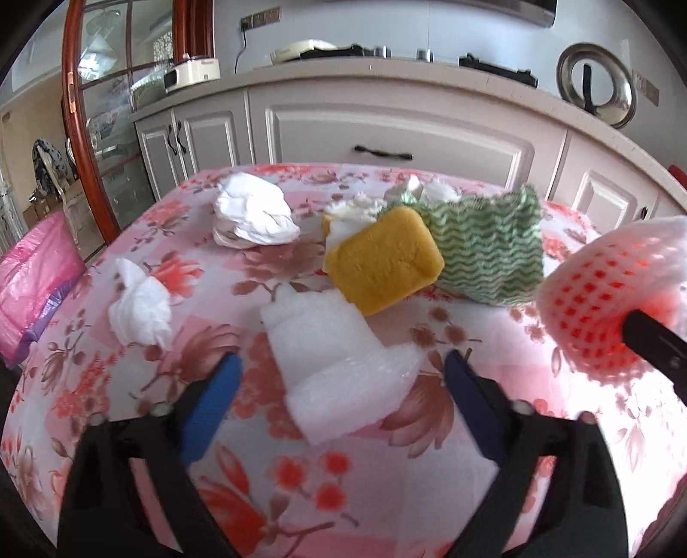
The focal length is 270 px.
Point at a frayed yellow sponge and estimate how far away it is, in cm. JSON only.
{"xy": [392, 258], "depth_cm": 14.3}
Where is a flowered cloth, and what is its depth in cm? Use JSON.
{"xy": [399, 487], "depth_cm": 9.9}
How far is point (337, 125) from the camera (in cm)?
50.0
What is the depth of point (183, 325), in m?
0.170
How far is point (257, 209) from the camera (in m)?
0.195
